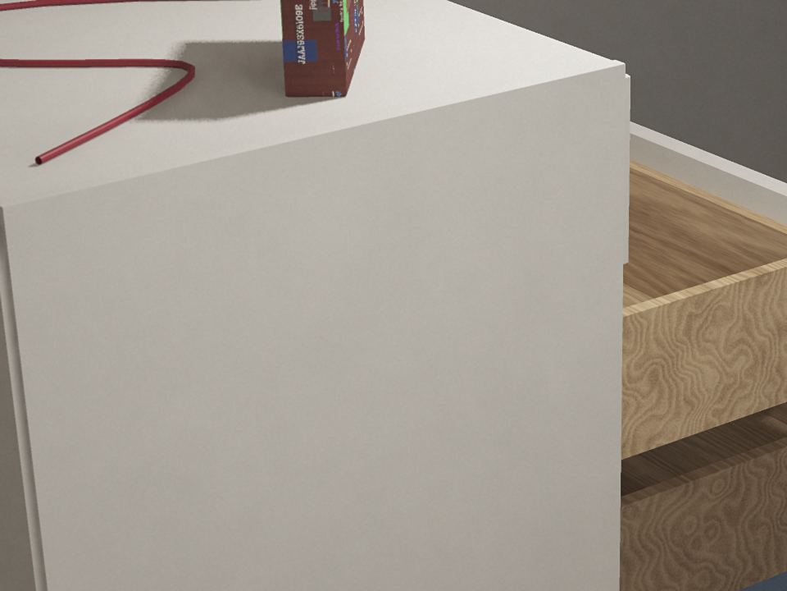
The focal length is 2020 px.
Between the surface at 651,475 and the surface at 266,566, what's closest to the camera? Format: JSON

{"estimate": "surface at 266,566"}

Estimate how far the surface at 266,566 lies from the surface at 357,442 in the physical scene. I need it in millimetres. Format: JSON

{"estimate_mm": 65}

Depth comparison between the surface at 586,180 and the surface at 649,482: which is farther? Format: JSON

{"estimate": "surface at 649,482"}

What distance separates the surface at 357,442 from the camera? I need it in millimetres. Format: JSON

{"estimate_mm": 860}

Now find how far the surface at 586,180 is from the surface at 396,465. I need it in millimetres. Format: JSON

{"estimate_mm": 149}

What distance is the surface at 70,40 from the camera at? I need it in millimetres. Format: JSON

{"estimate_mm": 939}

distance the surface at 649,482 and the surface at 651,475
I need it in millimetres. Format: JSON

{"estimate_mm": 8}

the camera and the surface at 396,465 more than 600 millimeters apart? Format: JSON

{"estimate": true}

